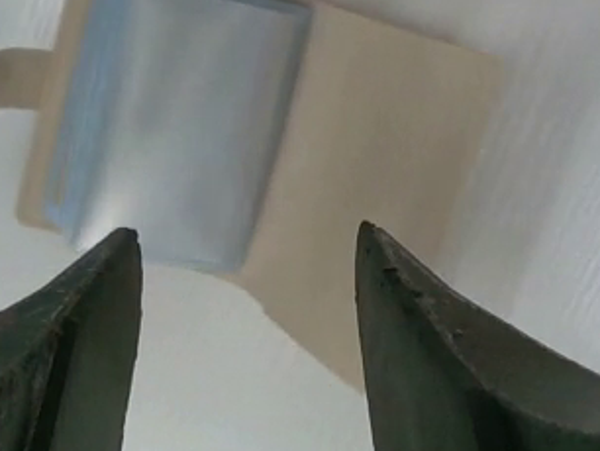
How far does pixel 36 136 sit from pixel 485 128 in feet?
0.540

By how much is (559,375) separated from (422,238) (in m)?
0.176

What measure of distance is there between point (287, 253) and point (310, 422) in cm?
6.2

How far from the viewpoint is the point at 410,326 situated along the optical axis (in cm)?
10.1

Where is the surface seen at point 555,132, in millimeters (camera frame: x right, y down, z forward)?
(80, -29, 242)

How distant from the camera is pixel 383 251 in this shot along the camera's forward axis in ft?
0.426

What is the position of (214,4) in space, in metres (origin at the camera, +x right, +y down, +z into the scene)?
(-0.029, -0.076, 0.257)

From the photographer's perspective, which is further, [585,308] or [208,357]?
[208,357]

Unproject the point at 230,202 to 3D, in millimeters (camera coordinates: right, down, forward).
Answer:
(-25, -8, 270)

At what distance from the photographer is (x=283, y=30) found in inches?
10.01

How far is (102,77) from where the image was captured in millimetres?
274

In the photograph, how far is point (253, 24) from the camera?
0.255 metres

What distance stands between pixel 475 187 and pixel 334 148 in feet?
0.157

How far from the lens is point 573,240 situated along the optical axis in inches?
9.74

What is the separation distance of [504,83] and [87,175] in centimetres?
15.2

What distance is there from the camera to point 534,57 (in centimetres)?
23.8

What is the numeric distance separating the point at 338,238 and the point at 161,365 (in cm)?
8.6

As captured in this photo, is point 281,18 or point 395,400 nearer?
point 395,400

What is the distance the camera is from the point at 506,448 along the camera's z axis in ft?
0.213

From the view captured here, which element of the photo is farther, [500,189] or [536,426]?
[500,189]

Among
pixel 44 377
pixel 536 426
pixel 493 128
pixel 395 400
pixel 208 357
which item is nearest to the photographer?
pixel 536 426

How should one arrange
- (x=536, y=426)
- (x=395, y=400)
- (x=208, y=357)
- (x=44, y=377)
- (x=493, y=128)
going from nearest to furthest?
(x=536, y=426) < (x=44, y=377) < (x=395, y=400) < (x=493, y=128) < (x=208, y=357)

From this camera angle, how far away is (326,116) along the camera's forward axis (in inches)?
10.13
